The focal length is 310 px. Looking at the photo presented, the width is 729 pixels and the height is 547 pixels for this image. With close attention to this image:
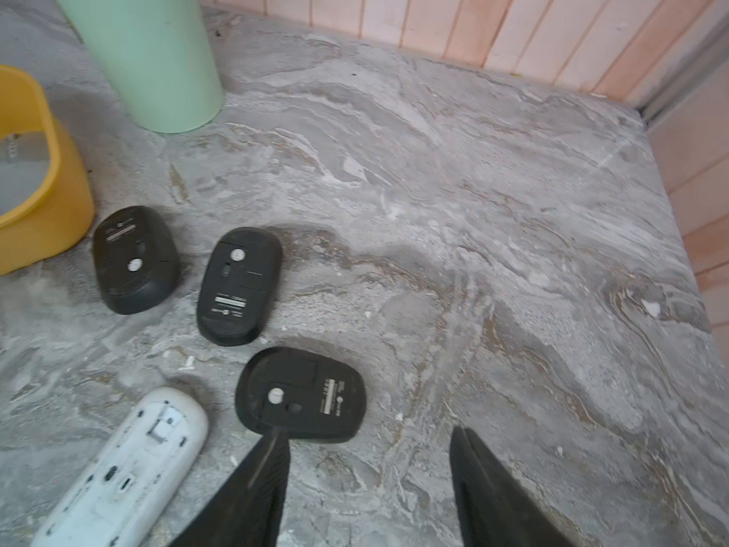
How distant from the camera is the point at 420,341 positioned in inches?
11.36

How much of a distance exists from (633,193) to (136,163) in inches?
23.88

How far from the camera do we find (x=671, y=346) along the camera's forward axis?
1.045 feet

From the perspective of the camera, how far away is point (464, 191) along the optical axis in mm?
365

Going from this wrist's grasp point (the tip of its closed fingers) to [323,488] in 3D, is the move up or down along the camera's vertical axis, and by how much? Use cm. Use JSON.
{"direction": "down", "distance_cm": 10.4}

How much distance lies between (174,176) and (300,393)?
0.252 meters

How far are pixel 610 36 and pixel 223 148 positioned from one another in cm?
55.5

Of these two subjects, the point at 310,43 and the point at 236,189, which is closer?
the point at 236,189

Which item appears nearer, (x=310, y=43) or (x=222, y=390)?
(x=222, y=390)

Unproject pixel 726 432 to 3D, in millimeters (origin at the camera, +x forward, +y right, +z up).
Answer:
(289, 351, -144)

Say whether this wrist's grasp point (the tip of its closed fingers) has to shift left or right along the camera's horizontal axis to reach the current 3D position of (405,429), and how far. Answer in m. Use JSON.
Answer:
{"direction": "right", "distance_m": 0.031}

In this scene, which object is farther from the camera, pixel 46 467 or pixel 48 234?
pixel 48 234

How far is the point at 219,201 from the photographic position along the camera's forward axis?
0.320m

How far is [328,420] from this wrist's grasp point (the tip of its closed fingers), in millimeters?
145

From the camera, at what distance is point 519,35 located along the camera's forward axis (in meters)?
0.449

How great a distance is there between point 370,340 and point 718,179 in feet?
1.710

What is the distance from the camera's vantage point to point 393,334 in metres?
0.288

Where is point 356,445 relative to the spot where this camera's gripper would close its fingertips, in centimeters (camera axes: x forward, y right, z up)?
(15.3, -1.0, -8.0)

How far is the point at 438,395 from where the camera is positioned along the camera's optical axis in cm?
27.1

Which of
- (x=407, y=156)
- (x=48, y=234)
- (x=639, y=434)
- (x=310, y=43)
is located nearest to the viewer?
(x=48, y=234)

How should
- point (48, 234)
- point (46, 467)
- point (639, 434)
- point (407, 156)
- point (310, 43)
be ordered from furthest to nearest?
1. point (310, 43)
2. point (407, 156)
3. point (639, 434)
4. point (48, 234)
5. point (46, 467)

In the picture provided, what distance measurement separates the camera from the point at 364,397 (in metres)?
0.246

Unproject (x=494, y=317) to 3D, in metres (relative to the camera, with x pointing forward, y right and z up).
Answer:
(0.307, 0.132, -0.041)

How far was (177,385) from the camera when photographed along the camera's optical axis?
0.252 meters

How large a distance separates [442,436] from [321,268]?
0.583 ft

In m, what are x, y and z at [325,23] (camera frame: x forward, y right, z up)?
(0.479, -0.060, 0.367)

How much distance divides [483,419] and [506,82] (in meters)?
0.451
